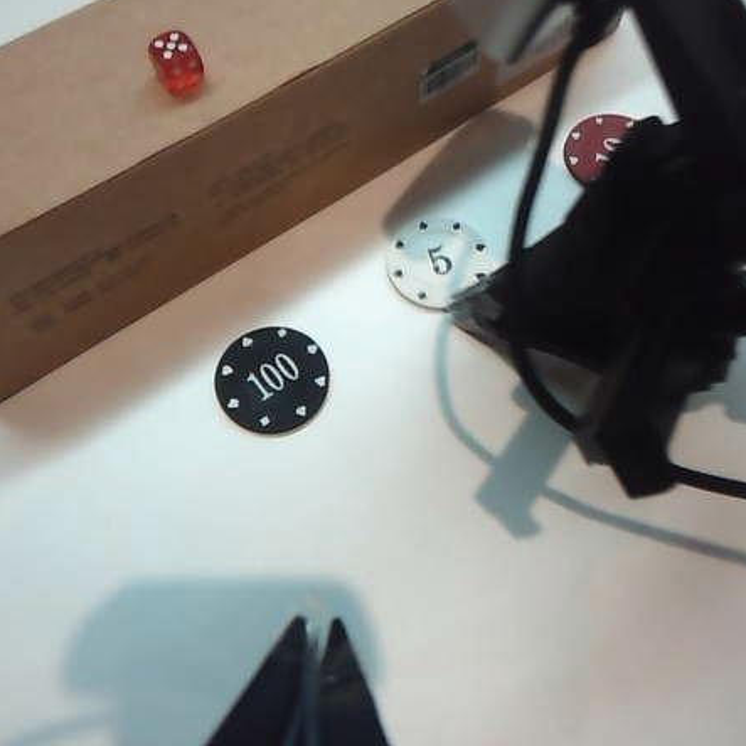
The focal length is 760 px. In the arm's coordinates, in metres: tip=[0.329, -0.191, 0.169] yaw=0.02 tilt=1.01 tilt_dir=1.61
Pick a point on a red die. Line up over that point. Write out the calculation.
Red die: pixel (174, 54)
Where the gripper would land: (369, 717)
Error right in the image ≈ -0.056 m
Error up in the image ≈ 0.162 m
Image right, in the arm's axes = (cos(yaw), sin(yaw)) = (cos(0.02), sin(0.02)) = (1.000, 0.020)
Image up, in the arm's axes = (-sin(yaw), cos(yaw)) = (-0.020, 1.000)
Move = error right × image right + error up × image up = -0.056 × (1.000, 0.020) + 0.162 × (-0.020, 1.000) = (-0.059, 0.161) m
Target = tip + move = (0.329, -0.191) + (-0.059, 0.161) = (0.270, -0.030) m
Length of the move = √((-0.059)² + 0.161²) = 0.171 m
Lined up before moving (within 0.02 m)? 0.171 ≥ 0.02, so no
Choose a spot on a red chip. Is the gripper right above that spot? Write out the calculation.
Red chip: pixel (596, 135)
Where the gripper would land: (369, 717)
Error right in the image ≈ 0.085 m
Error up in the image ≈ 0.208 m
Image right, in the arm's axes = (cos(yaw), sin(yaw)) = (cos(0.02), sin(0.02)) = (1.000, 0.020)
Image up, in the arm's axes = (-sin(yaw), cos(yaw)) = (-0.020, 1.000)
Move = error right × image right + error up × image up = 0.085 × (1.000, 0.020) + 0.208 × (-0.020, 1.000) = (0.081, 0.210) m
Target = tip + move = (0.329, -0.191) + (0.081, 0.210) = (0.410, 0.019) m
Length of the move = √(0.081² + 0.210²) = 0.225 m
Lined up (within 0.02 m)? 0.225 ≥ 0.02, so no
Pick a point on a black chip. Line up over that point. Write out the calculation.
Black chip: pixel (275, 367)
Where the gripper would land: (369, 717)
Error right in the image ≈ -0.035 m
Error up in the image ≈ 0.105 m
Image right, in the arm's axes = (cos(yaw), sin(yaw)) = (cos(0.02), sin(0.02)) = (1.000, 0.020)
Image up, in the arm's axes = (-sin(yaw), cos(yaw)) = (-0.020, 1.000)
Move = error right × image right + error up × image up = -0.035 × (1.000, 0.020) + 0.105 × (-0.020, 1.000) = (-0.037, 0.104) m
Target = tip + move = (0.329, -0.191) + (-0.037, 0.104) = (0.292, -0.087) m
Length of the move = √((-0.037)² + 0.104²) = 0.110 m
Lined up before moving (within 0.02 m)? 0.110 ≥ 0.02, so no
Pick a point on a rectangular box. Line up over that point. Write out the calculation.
Rectangular box: pixel (31, 197)
Where the gripper would land: (369, 717)
Error right in the image ≈ -0.092 m
Error up in the image ≈ 0.121 m
Image right, in the arm's axes = (cos(yaw), sin(yaw)) = (cos(0.02), sin(0.02)) = (1.000, 0.020)
Image up, in the arm's axes = (-sin(yaw), cos(yaw)) = (-0.020, 1.000)
Move = error right × image right + error up × image up = -0.092 × (1.000, 0.020) + 0.121 × (-0.020, 1.000) = (-0.094, 0.119) m
Target = tip + move = (0.329, -0.191) + (-0.094, 0.119) = (0.235, -0.072) m
Length of the move = √((-0.094)² + 0.119²) = 0.152 m
Lined up before moving (within 0.02 m)? 0.152 ≥ 0.02, so no
